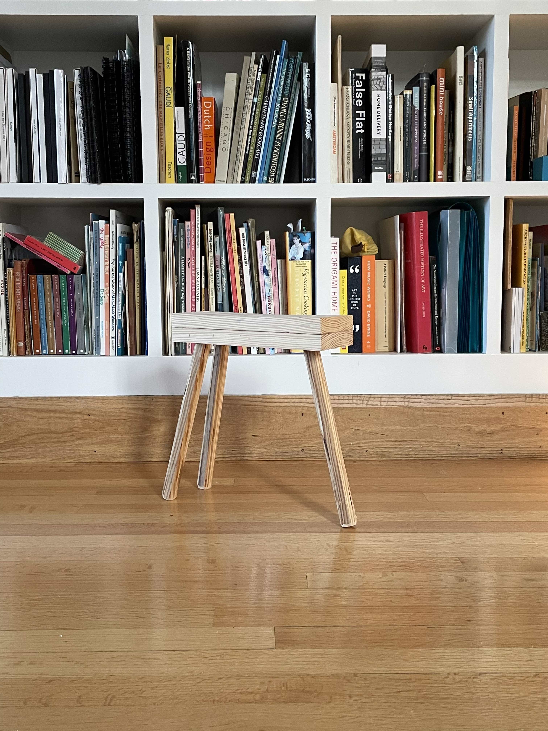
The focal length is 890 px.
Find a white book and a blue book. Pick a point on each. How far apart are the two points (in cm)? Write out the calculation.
White book: at (114, 232), depth ≈ 186.1 cm
Blue book: at (270, 111), depth ≈ 184.0 cm
Difference in the image plane ≈ 40.8 cm
Depth difference = 186.1 - 184.0 = 2.1 cm
Distance = sqrt(difference in the image plane^2 + depth difference^2) = sqrt(40.8^2 + 2.1^2) = 40.9 cm
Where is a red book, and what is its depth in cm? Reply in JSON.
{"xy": [417, 282], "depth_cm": 188.3}
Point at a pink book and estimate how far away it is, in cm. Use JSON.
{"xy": [200, 133], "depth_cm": 186.2}
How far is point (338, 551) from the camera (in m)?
1.472
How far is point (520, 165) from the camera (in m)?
1.907
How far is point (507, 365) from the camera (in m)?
1.894
